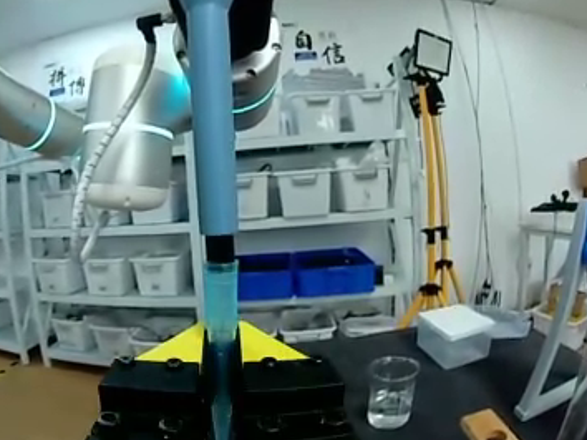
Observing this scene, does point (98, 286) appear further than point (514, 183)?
No

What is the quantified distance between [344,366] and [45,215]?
207.2 centimetres

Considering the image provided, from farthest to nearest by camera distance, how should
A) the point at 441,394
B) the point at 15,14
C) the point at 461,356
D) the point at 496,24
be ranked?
the point at 496,24 > the point at 15,14 > the point at 461,356 > the point at 441,394

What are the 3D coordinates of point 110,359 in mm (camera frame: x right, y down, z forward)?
(-1086, 889, 1825)

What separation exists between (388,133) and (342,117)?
0.901 feet

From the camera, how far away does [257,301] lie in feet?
5.920

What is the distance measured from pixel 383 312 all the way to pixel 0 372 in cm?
265.0

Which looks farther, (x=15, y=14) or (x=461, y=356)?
(x=15, y=14)

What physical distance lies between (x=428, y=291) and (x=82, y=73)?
285.5 cm

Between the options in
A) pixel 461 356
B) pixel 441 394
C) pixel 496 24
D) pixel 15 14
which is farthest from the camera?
pixel 496 24

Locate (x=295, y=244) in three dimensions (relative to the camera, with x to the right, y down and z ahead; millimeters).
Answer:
(19, 167, 2372)

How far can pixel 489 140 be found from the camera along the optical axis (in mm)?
2435

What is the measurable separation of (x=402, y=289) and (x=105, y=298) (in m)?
1.696

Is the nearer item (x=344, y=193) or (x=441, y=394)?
(x=441, y=394)

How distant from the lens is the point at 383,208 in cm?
182.9

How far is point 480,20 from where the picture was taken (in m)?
2.398

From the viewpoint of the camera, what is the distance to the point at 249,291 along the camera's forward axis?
70.69 inches

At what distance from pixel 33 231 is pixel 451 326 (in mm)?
2223

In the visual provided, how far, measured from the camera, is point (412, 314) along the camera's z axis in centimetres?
177.3

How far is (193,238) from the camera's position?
1.827 m

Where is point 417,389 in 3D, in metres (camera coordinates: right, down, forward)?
(0.202, 0.259, 0.476)

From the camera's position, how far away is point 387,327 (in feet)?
6.258

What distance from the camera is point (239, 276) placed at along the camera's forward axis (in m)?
1.779
